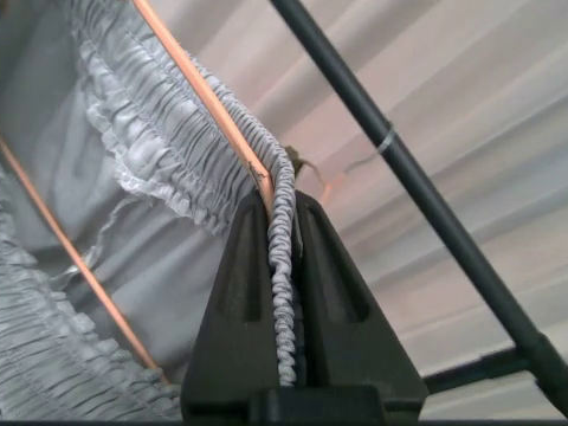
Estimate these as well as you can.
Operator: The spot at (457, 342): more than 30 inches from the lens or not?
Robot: Yes.
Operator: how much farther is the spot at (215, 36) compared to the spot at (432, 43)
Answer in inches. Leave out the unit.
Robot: 9.7
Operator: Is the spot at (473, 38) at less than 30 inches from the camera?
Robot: No.
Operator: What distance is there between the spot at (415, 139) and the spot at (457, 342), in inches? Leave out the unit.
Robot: 23.9
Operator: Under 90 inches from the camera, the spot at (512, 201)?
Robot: Yes.
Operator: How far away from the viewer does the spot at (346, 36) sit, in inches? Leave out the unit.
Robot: 41.9
